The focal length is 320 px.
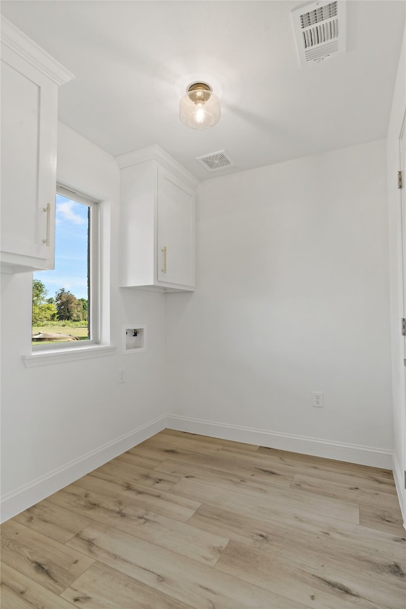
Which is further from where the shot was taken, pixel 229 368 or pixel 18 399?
pixel 229 368

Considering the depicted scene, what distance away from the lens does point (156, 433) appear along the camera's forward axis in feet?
10.0

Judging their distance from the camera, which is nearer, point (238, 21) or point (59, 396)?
point (238, 21)

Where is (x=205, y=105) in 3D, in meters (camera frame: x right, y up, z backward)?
(0.02, 1.15, -1.87)

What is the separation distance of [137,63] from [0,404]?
1970 mm

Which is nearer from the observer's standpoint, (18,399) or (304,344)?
(18,399)

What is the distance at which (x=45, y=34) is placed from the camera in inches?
60.6

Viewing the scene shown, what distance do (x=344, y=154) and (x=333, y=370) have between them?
1704mm

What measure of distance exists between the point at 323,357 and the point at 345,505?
103 cm

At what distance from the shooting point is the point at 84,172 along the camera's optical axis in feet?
7.79

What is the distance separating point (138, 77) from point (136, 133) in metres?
0.56

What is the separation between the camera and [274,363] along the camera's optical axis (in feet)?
9.02

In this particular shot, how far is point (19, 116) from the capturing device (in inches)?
60.8

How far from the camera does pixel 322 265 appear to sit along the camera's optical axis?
2590 mm

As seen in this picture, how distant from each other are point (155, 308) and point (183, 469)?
143 cm

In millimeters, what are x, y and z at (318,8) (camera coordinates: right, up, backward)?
(503, 1286, -1400)

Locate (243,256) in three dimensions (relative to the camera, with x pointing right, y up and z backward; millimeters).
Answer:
(364, 433, -2912)

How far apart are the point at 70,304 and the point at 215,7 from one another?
6.34 ft

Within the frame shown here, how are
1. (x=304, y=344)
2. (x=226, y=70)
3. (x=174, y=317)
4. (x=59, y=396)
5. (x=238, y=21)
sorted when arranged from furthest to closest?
1. (x=174, y=317)
2. (x=304, y=344)
3. (x=59, y=396)
4. (x=226, y=70)
5. (x=238, y=21)

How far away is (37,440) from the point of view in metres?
1.96

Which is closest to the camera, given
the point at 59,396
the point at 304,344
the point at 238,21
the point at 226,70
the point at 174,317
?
the point at 238,21

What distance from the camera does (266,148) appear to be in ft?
8.36

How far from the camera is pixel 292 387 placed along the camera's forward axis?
8.76 feet
